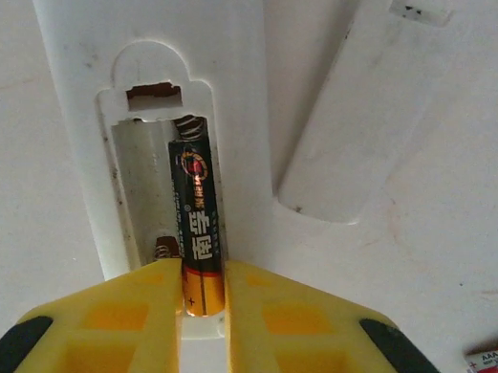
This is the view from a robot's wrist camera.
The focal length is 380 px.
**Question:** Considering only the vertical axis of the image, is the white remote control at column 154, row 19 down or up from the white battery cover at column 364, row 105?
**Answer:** up

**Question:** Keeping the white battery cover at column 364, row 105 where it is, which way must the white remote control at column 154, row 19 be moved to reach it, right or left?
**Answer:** right

